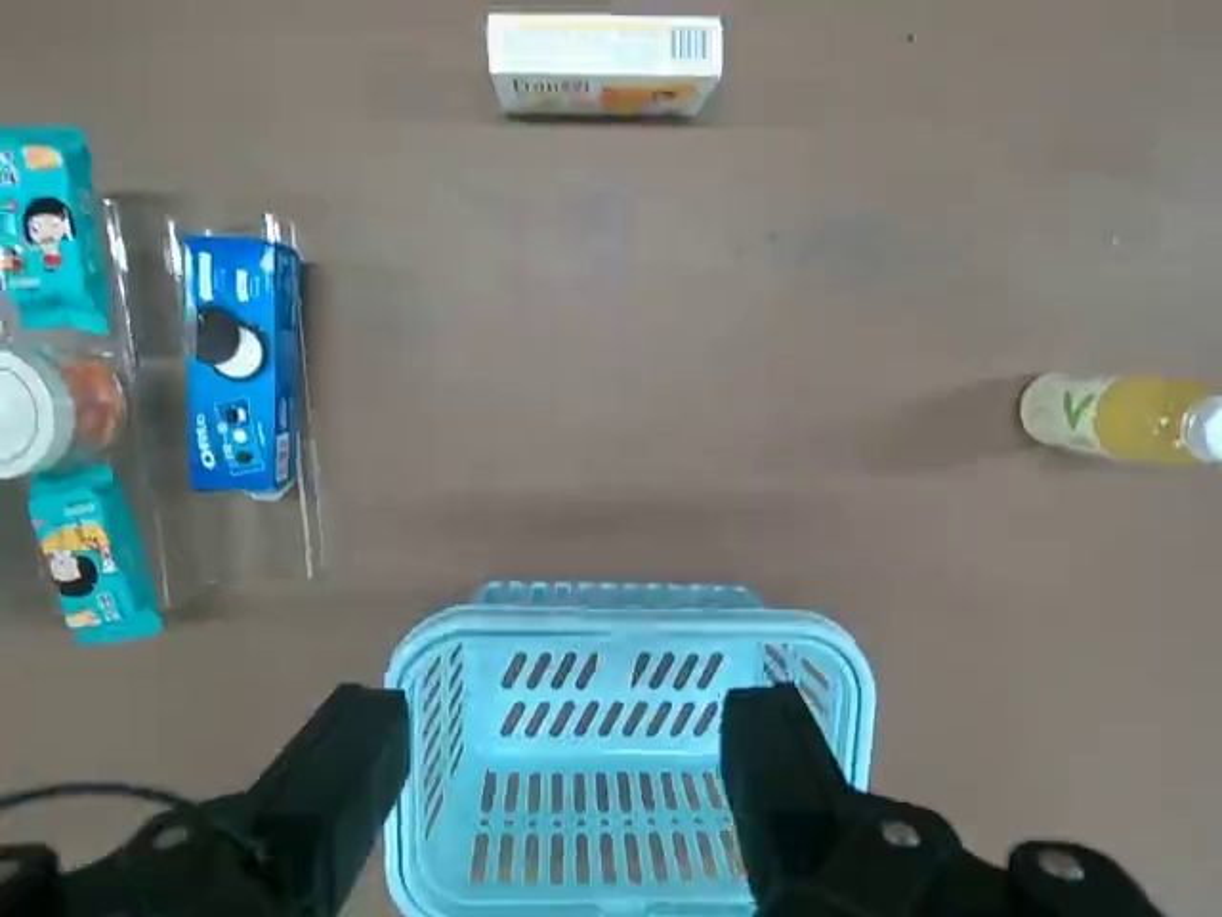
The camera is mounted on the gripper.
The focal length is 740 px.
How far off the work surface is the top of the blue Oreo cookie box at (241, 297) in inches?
Its top is 3.4 inches up.
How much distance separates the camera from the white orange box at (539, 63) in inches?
About 19.1 inches from the camera.
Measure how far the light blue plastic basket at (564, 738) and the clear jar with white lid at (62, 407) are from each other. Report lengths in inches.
The distance is about 18.0 inches.
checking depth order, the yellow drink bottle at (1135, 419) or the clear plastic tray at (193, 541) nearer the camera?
The nearer one is the yellow drink bottle.
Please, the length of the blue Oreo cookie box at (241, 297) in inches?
I make the blue Oreo cookie box at (241, 297) about 6.8 inches.
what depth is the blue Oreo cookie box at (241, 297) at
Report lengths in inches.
Estimated at 19.9 inches.
